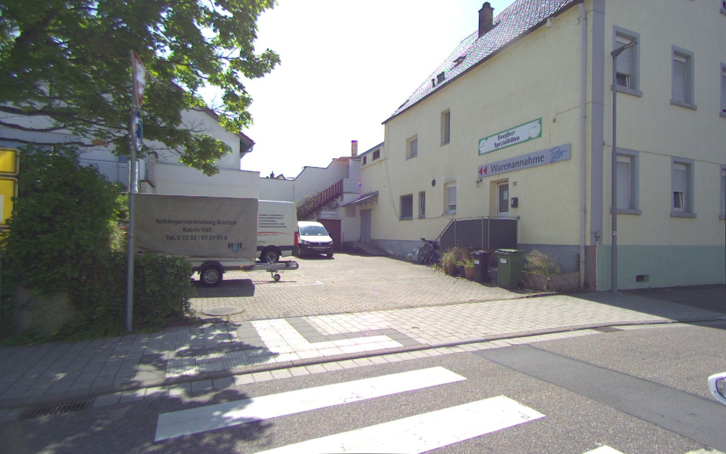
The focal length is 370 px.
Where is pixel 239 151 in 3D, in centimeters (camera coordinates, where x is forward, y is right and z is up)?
(2197, -743, 440)

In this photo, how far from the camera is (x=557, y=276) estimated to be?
10.1 meters

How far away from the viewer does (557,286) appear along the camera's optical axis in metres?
10.1

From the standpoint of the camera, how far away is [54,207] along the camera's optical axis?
523cm

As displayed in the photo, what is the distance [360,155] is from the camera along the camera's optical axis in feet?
83.2

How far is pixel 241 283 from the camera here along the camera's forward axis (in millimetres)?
10457

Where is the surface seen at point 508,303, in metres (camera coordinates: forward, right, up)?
(8.25, 3.17, -1.58)

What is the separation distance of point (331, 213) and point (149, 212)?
16135 millimetres

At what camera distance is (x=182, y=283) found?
248 inches

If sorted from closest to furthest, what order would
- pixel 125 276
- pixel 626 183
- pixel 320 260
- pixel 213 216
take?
pixel 125 276 → pixel 213 216 → pixel 626 183 → pixel 320 260

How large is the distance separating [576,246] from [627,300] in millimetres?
2027

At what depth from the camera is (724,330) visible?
6.34 metres

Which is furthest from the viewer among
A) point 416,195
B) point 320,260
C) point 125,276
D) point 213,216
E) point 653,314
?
point 416,195

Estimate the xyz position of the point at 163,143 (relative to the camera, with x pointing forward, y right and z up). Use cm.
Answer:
(754, -410, 167)

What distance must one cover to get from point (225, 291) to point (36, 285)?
4.29 metres

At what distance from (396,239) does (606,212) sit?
1129 cm

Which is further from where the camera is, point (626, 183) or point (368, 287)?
point (626, 183)

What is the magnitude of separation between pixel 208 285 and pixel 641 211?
1279 cm

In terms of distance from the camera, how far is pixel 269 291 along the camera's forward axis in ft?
30.9

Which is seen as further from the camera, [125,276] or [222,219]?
[222,219]

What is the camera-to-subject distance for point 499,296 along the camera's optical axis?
356 inches

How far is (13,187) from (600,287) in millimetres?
12673

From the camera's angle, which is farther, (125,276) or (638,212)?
(638,212)
